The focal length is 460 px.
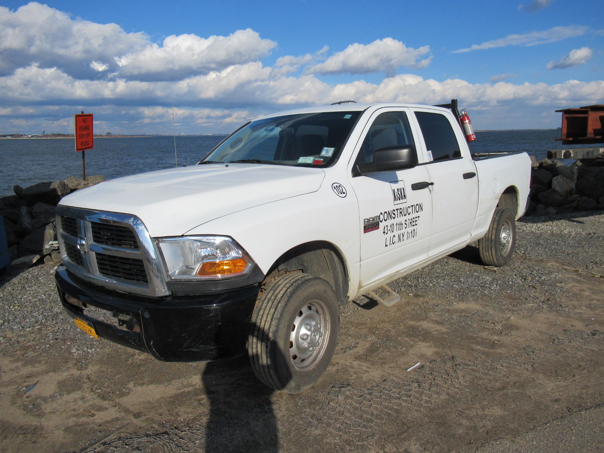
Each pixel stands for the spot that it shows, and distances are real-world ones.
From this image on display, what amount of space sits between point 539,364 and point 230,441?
7.97 feet

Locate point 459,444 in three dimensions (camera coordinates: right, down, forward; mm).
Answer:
(910, 1261, 2646)

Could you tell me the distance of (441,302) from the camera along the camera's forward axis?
4.96 metres

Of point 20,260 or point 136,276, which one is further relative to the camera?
point 20,260

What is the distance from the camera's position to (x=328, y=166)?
352 centimetres

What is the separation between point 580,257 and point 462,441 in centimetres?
504

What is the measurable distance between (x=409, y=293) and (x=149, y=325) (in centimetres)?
335

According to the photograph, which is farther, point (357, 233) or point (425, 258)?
point (425, 258)

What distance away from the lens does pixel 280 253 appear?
288 centimetres

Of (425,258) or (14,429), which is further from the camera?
(425,258)

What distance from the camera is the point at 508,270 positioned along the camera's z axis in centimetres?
598

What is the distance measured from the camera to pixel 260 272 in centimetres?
274

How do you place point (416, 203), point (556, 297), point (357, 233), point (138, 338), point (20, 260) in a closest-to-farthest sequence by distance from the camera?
point (138, 338) < point (357, 233) < point (416, 203) < point (556, 297) < point (20, 260)

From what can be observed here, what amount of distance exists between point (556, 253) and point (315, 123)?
4743 millimetres

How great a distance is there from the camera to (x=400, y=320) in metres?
4.48

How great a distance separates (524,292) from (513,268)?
97cm

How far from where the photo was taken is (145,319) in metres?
2.61

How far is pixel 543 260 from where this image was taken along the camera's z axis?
6.49m

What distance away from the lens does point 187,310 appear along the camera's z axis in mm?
2570

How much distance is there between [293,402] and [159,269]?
4.36ft

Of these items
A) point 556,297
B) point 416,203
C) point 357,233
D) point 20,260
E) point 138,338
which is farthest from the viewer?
point 20,260

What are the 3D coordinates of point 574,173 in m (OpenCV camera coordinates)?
(8.00, -1.55, 13.41)

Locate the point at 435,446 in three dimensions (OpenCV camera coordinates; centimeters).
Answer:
(77, 127, 263)
